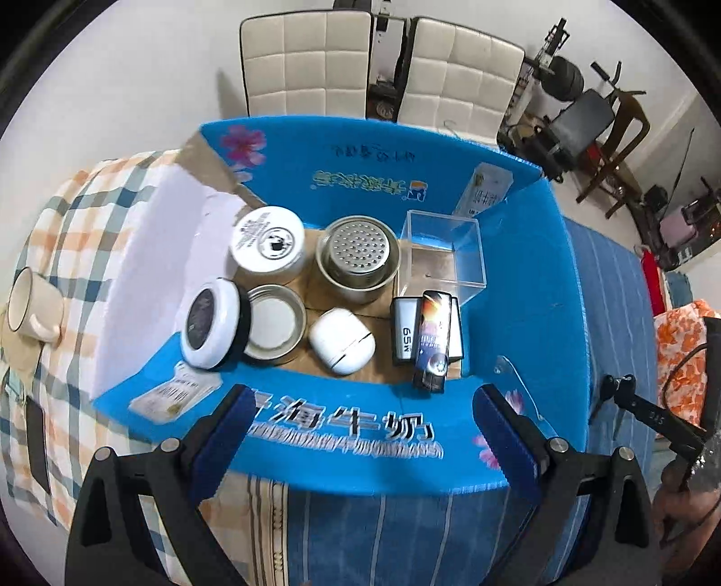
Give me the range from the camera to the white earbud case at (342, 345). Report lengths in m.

0.216m

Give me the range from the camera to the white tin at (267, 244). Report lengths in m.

0.218m

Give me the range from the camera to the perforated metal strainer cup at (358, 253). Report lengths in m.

0.208m

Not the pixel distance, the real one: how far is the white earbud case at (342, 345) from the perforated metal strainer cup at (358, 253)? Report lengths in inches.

2.9in

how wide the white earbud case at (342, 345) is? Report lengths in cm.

5.4cm

